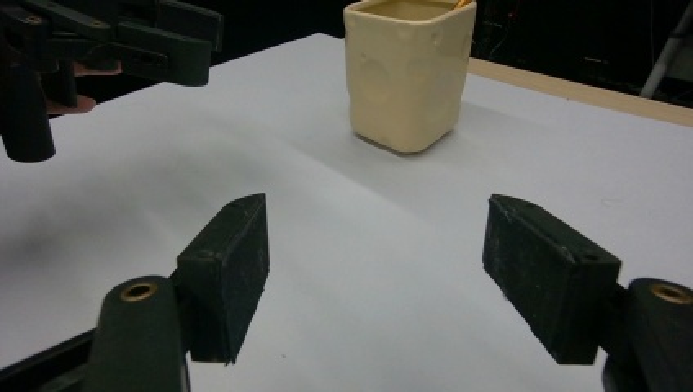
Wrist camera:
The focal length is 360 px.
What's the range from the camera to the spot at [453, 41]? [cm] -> Depth: 25 cm.
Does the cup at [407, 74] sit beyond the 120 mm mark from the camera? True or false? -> True.
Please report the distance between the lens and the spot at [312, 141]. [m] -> It's 0.33 m away.
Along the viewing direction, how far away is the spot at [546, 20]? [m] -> 1.59 m, roughly.
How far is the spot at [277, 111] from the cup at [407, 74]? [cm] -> About 18 cm apart.
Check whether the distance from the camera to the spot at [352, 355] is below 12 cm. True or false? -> False.
